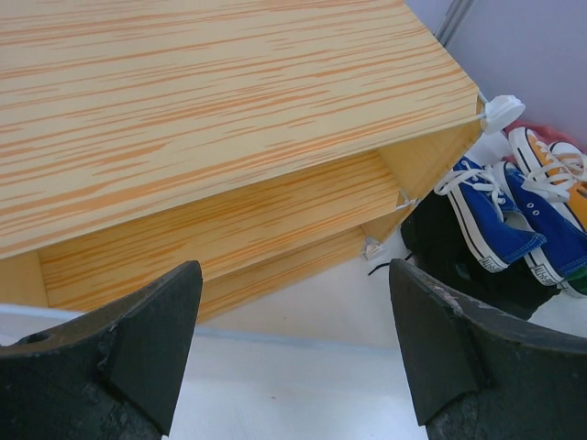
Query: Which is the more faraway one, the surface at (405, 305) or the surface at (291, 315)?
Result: the surface at (291, 315)
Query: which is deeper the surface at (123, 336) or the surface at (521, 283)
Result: the surface at (521, 283)
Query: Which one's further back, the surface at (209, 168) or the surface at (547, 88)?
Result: the surface at (547, 88)
